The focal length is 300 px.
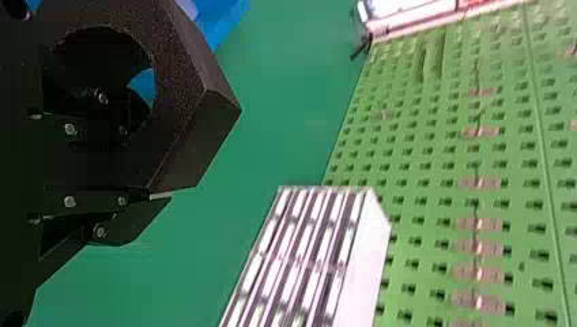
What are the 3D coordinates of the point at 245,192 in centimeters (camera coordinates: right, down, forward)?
(-8.9, 5.4, 59.5)

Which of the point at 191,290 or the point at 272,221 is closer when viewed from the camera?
the point at 191,290

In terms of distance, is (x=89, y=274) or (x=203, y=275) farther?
(x=203, y=275)

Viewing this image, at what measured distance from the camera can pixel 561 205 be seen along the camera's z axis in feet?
1.708

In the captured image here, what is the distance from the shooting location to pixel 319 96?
835mm

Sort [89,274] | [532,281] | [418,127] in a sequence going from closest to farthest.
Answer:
[89,274], [532,281], [418,127]

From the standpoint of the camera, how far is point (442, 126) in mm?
758

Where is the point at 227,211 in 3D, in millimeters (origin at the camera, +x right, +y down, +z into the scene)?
(-117, 86, 556)

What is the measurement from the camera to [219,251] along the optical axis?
53.9 centimetres

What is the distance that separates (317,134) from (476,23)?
67.5 cm

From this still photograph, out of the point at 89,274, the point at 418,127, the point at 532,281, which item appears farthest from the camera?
the point at 418,127

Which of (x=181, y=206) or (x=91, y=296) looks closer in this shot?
(x=91, y=296)

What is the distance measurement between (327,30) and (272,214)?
23.39 inches

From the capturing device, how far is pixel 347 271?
472 millimetres

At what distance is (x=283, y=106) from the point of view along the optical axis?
0.703 metres

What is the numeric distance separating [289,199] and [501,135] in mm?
503

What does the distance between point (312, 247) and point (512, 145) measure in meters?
0.495

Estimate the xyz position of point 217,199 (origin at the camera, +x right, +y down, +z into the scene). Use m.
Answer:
(-0.133, 0.061, 0.537)

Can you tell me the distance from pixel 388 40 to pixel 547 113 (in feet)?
2.201

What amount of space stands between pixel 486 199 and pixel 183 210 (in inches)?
22.89

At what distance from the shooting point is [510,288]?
1.569 feet

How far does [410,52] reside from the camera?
3.402 ft

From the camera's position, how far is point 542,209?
53.0 cm
